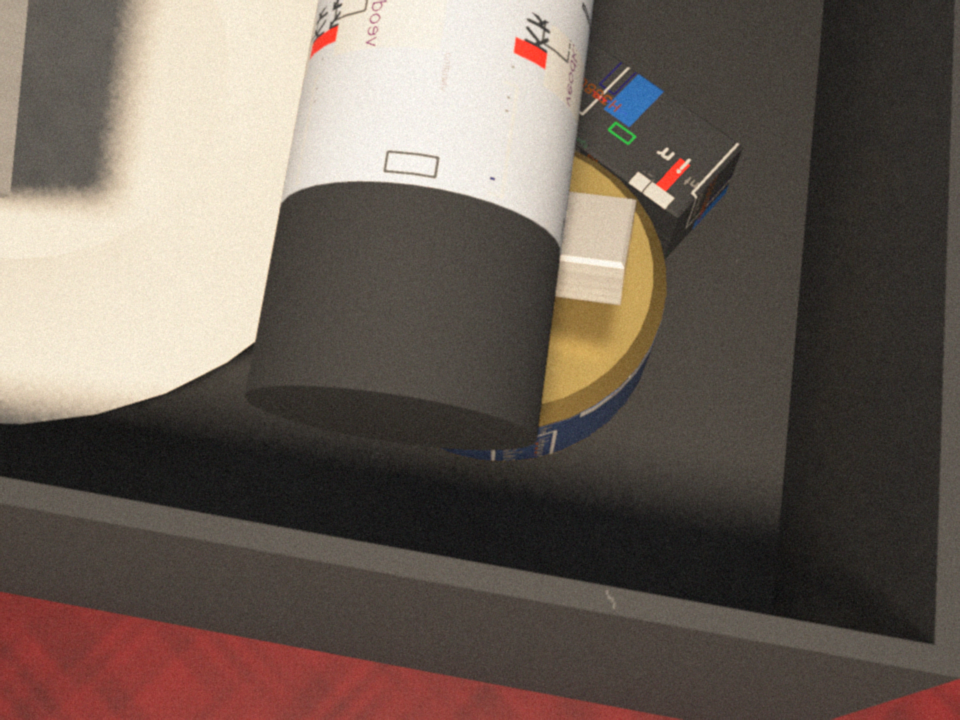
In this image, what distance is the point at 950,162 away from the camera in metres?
0.212

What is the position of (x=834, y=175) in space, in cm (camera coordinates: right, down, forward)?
(9.5, -5.0, 31.0)

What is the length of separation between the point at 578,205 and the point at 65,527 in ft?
0.472

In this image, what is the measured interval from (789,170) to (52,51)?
8.31 inches

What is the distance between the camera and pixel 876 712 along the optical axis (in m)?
0.290

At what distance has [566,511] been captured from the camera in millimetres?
307

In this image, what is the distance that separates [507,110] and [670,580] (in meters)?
0.138

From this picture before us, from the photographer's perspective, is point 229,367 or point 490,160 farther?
point 229,367

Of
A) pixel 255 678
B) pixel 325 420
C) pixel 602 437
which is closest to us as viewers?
pixel 325 420

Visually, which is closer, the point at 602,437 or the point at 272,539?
the point at 272,539

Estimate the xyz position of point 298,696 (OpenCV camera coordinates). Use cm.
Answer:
(-4.6, 8.5, 29.2)

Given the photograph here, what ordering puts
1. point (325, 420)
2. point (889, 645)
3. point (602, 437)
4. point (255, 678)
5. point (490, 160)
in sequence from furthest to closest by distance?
1. point (602, 437)
2. point (255, 678)
3. point (325, 420)
4. point (490, 160)
5. point (889, 645)

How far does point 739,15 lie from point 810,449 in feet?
0.515

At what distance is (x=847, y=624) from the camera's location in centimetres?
22.7

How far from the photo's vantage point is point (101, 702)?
0.955 feet

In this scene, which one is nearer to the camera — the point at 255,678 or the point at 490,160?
the point at 490,160

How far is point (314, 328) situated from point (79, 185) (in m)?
0.118

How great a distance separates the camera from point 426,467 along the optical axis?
311 millimetres

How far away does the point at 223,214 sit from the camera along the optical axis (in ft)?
0.998

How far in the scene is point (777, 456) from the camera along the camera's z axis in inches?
12.31

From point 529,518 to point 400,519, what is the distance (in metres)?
0.034

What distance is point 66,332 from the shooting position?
284 mm

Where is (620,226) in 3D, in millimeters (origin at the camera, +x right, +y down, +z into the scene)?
(34, -32, 277)
